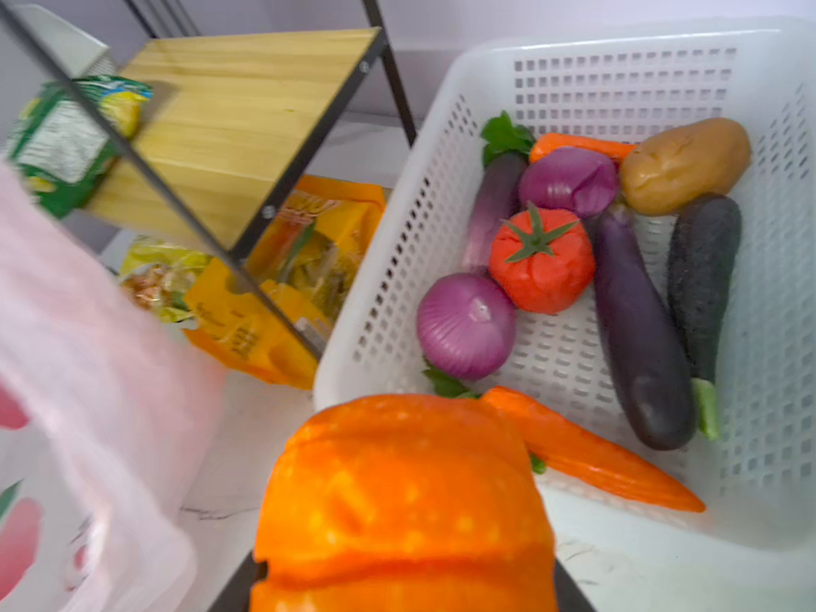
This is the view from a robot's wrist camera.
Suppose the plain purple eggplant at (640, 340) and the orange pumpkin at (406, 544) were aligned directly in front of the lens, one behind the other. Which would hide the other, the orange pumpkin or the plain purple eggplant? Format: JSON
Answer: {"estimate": "the orange pumpkin"}
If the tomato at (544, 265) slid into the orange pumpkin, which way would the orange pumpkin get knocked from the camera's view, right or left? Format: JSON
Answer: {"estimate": "left"}
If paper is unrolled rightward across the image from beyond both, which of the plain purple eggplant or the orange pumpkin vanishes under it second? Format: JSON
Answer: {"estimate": "the plain purple eggplant"}
